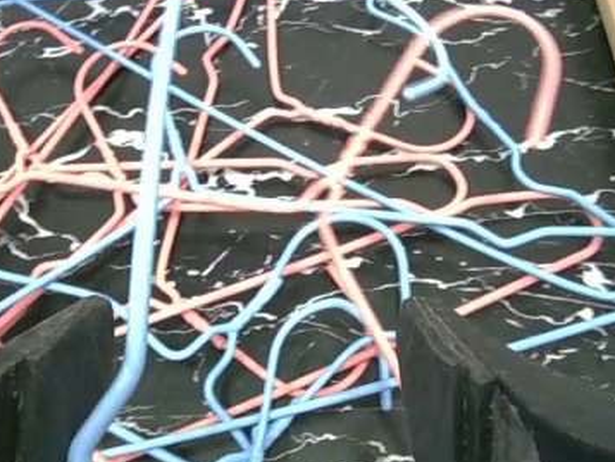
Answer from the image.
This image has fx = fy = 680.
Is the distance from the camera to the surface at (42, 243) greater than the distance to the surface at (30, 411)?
yep
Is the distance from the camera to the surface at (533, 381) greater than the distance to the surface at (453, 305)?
nope
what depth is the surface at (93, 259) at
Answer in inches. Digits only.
13
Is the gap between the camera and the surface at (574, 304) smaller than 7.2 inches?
nope
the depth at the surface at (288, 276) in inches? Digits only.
13
